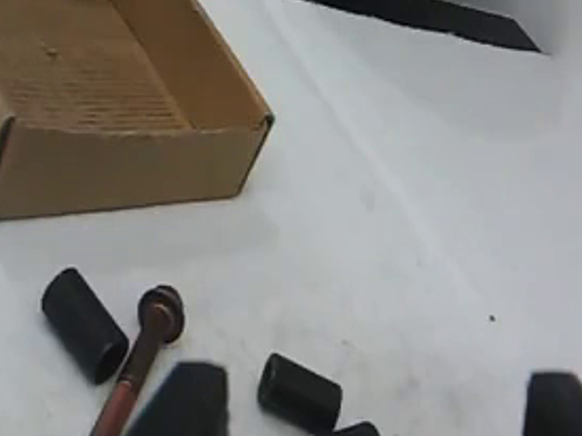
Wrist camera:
Checking: how far is the box located at <123, 161> from my camera right now, in cm? Leave out the unit.

38.2

Now find how far the box located at <123, 161> is from pixel <316, 280>. Report lengths in cm. Leave out the unit.

9.3

Could you estimate how far pixel <132, 1> is from the camera, in cm? Leave out the unit.

49.9

Check if pixel <316, 280> is closer to camera than pixel <104, 7>. Yes or no?

Yes

What distance separates pixel <41, 49> from the camera, in cm? Leave out the unit.

45.4

Could you work out the distance between pixel <255, 43> and pixel <119, 64>, in cm? Leave out the unit.

10.3

